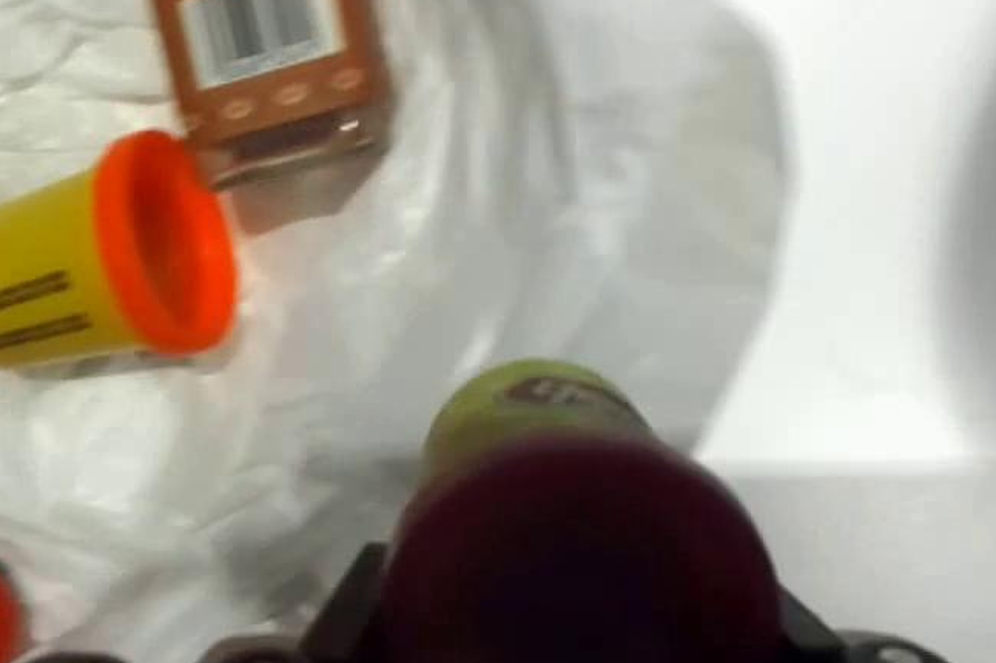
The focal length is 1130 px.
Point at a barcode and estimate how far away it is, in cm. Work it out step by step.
Pixel: (259, 25)
Edges: (190, 46), (336, 4)
Size in pixels = √((336 − 190)² + (46 − 4)²) = 152 px
Physical size ≈ 3.1 cm
Distance = focal length × physical size / size in pixels = 1130 × 3.1 / 152 = 23.0 cm
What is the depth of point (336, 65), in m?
0.22
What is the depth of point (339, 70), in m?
0.22
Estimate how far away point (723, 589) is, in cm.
13.6
